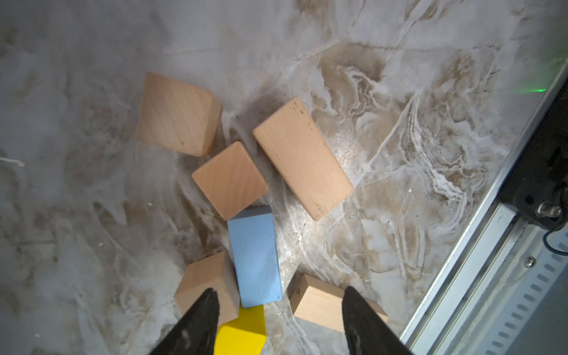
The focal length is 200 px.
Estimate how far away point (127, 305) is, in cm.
13.7
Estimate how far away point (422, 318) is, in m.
0.184
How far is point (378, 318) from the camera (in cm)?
7.1
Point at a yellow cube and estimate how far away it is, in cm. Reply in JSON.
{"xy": [241, 335], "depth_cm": 12.1}
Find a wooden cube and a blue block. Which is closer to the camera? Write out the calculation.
Wooden cube: at (230, 180), depth ≈ 10.3 cm
Blue block: at (256, 261), depth ≈ 13.0 cm
Comparison: 10.3 < 13.0
Closer to the camera: wooden cube
